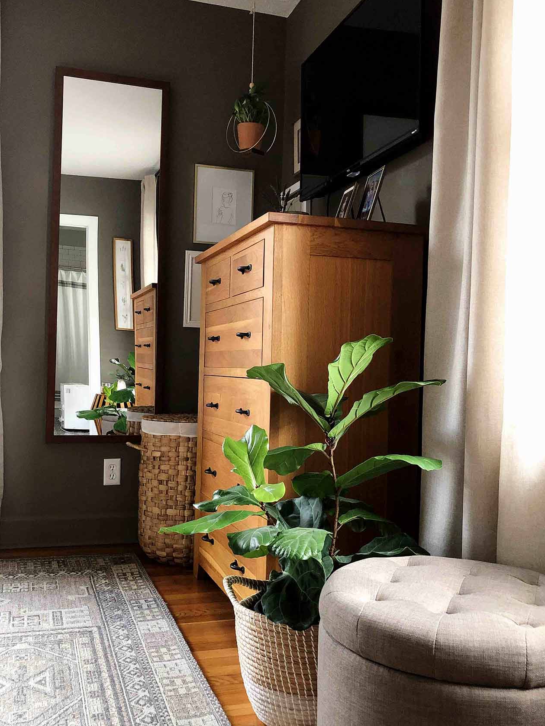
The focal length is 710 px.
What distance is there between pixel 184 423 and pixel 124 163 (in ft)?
4.18

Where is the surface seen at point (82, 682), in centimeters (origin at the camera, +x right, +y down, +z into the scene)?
(-50, 84, 183)

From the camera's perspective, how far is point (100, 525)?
329 centimetres

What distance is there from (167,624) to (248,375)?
102 centimetres

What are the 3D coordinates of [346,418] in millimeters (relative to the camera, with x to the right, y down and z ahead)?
(171, 130, 1658)

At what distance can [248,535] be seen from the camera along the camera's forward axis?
149 cm

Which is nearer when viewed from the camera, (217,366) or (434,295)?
(434,295)

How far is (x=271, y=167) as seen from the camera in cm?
360

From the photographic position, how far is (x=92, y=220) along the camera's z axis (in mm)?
3261

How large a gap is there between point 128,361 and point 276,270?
1569mm

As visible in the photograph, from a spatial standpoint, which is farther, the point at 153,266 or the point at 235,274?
the point at 153,266

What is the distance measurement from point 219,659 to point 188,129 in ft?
8.08

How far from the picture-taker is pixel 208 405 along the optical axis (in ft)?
8.72

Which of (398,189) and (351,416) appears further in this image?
(398,189)

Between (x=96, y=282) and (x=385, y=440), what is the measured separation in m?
1.77

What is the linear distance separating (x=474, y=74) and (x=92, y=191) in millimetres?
1986

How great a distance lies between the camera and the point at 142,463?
3.06m

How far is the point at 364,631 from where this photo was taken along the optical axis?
3.75 feet

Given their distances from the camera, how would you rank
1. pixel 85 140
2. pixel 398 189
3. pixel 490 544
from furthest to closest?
1. pixel 85 140
2. pixel 398 189
3. pixel 490 544

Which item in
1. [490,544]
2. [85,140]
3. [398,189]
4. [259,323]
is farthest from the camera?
[85,140]

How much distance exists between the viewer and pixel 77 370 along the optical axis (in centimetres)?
323

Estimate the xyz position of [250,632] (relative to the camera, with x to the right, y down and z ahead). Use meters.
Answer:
(-0.05, 0.64, 1.67)

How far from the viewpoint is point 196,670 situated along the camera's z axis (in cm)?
194
